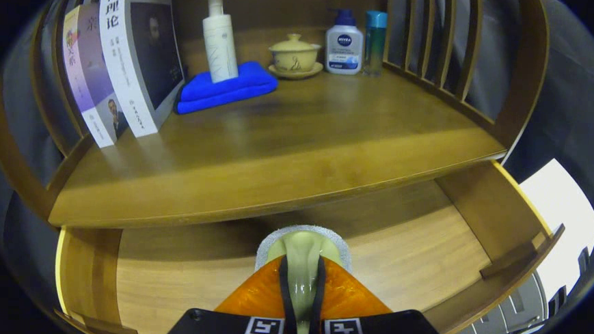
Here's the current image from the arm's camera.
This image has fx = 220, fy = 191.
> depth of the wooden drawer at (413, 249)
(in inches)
around 8.2in
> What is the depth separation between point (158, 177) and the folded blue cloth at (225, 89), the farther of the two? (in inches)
around 3.7in
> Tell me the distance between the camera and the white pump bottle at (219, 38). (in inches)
around 9.9in
